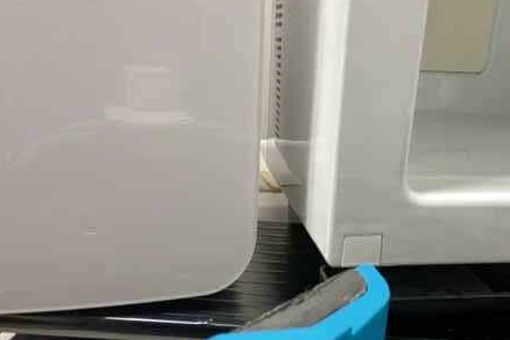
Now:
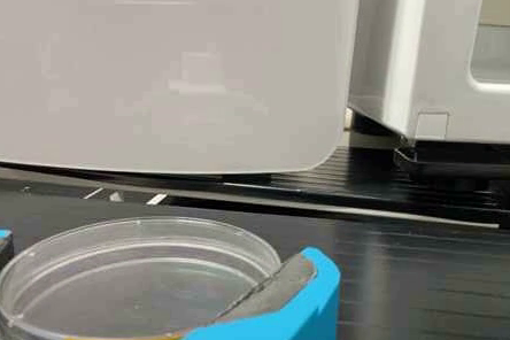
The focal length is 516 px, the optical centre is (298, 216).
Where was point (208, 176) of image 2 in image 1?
[86, 309]
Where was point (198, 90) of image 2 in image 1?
[57, 212]
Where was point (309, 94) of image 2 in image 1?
[206, 210]
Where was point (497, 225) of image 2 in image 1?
out of view
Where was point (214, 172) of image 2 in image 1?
[92, 308]
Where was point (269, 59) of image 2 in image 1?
[148, 170]
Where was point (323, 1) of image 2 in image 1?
[212, 99]
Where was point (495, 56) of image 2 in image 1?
[446, 105]
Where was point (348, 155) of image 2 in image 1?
[276, 249]
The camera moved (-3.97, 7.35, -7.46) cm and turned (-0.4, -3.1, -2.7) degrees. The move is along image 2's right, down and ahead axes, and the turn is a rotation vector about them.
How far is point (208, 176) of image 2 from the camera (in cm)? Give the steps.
In image 1: (86, 309)
Lens distortion: small
With the camera's turn undone = (86, 309) rotated by (0.4, 3.1, 2.7) degrees = (114, 294)
Parallax in y = 294 - 176 = 118 px
Pixels from centre = 294 - 216 = 78 px
Depth = (focal length · move down - pixels from centre · move ahead) / parallax = (516 · 7.35 - 78 · (-7.46)) / 118 = (3792.6 - (-581.88)) / 118 = 4374.48 / 118 = 37.1 cm
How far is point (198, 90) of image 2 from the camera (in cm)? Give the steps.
In image 1: (57, 212)
Lens distortion: small
With the camera's turn undone = (57, 212) rotated by (0.4, 3.1, 2.7) degrees = (91, 198)
Parallax in y = 198 - 90 = 108 px
Pixels from centre = 198 - 216 = -18 px
Depth = (focal length · move down - pixels from centre · move ahead) / parallax = (516 · 7.35 - (-18) · (-7.46)) / 108 = (3792.6 - 134.28) / 108 = 3658.32 / 108 = 33.9 cm
